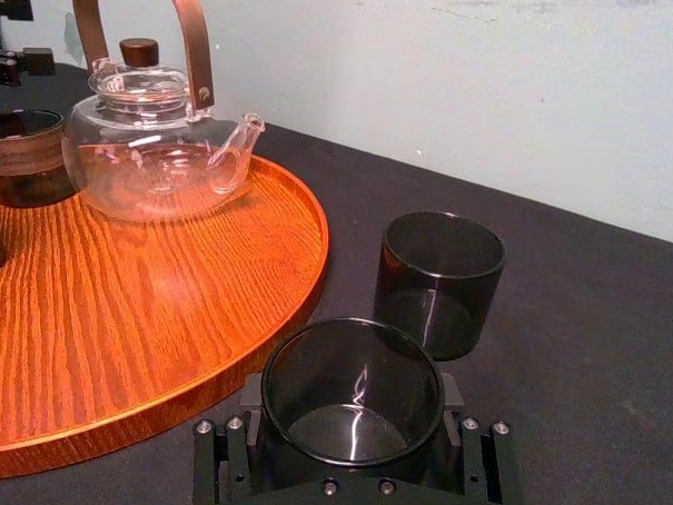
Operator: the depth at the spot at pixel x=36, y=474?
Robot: I'd say 7.1 inches.
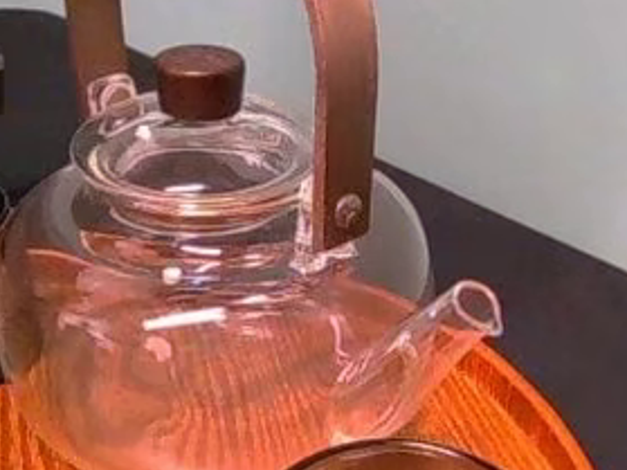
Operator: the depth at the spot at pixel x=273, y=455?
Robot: I'd say 10.1 inches.
